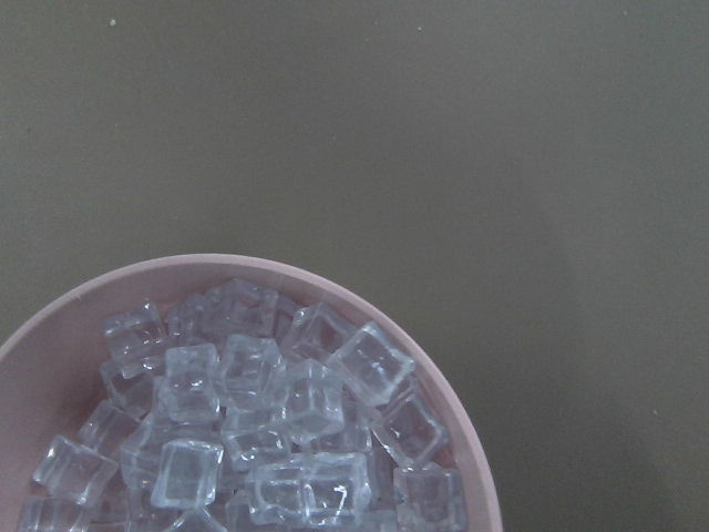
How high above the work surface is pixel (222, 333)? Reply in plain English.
It's 69mm up.

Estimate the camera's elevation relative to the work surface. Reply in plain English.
The camera is at 277mm.

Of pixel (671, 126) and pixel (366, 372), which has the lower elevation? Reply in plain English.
Pixel (671, 126) is lower.

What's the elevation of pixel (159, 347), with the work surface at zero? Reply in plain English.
Its height is 68mm.

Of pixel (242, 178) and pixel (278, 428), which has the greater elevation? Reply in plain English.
Pixel (278, 428) is higher.

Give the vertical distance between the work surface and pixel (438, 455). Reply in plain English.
Its height is 72mm.

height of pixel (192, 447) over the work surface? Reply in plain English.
It's 70mm up.

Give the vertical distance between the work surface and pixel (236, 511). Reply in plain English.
It's 67mm up.

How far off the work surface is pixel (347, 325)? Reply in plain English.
It's 74mm up.

